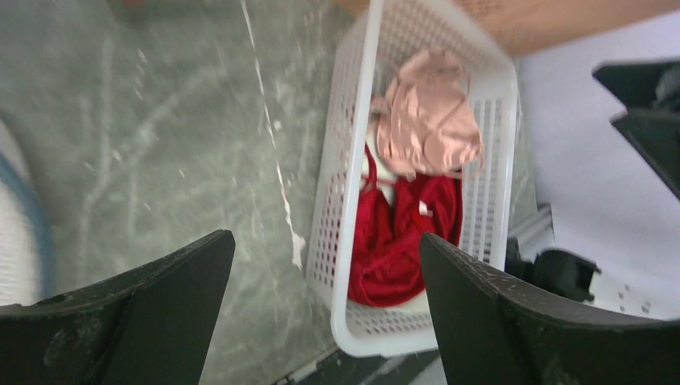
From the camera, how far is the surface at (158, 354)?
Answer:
3.5 inches.
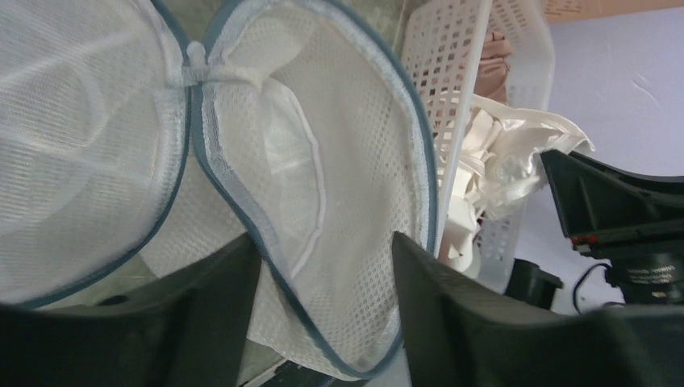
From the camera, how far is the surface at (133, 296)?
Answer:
3.1 inches.
